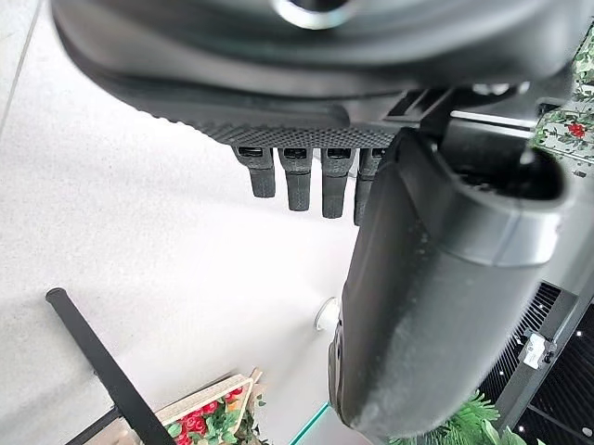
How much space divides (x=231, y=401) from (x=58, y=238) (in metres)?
0.739

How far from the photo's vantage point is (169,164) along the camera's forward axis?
619 millimetres

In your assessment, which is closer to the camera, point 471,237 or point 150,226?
point 471,237

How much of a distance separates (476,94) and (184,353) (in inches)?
42.76

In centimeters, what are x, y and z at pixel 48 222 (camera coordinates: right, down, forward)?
(-45.7, -1.5, 48.8)

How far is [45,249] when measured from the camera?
49.8cm

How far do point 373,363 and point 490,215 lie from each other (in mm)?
41

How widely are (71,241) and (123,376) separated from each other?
27.0cm

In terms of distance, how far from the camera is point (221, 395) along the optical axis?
0.917m

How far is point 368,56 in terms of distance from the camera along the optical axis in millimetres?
45

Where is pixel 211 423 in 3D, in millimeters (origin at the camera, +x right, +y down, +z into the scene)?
(-321, 610, 897)

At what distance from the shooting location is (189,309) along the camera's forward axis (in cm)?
86.6

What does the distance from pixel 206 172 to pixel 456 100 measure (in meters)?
0.723

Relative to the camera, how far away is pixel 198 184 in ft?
2.299

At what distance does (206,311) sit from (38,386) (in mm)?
426

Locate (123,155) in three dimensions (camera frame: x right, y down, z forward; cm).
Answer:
(-35.8, -14.5, 53.8)

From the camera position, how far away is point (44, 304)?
1.741 ft

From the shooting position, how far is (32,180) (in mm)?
448

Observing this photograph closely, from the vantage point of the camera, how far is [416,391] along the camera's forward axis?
63 millimetres

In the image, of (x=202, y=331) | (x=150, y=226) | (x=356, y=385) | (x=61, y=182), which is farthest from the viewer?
(x=202, y=331)

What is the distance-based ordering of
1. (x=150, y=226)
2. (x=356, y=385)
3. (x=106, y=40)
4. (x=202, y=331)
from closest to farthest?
(x=106, y=40), (x=356, y=385), (x=150, y=226), (x=202, y=331)

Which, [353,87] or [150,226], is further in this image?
[150,226]

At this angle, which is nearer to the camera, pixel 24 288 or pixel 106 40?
pixel 106 40
